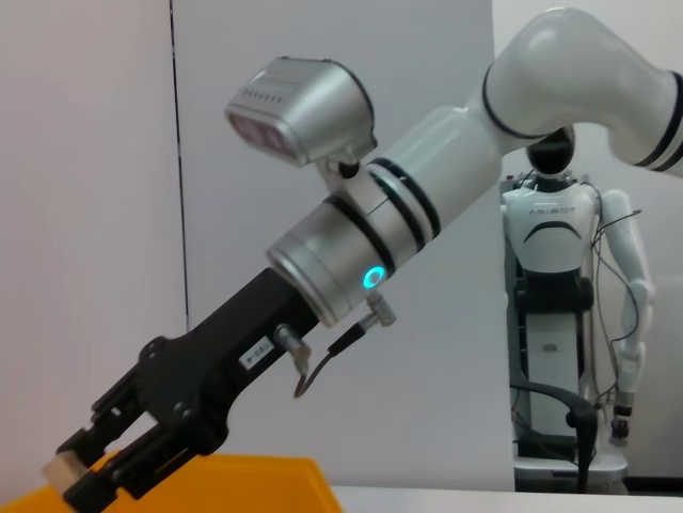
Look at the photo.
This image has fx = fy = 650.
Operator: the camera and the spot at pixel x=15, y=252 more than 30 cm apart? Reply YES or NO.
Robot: YES
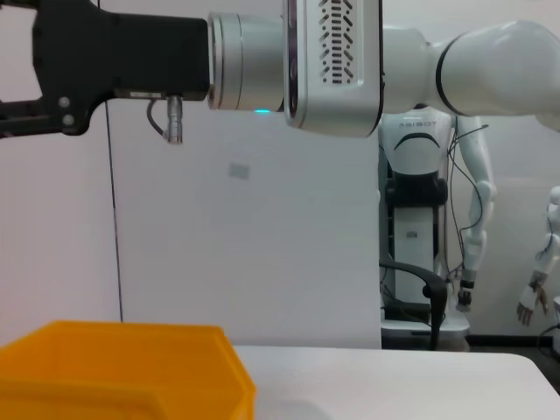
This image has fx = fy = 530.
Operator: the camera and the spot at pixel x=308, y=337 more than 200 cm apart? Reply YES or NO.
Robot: NO
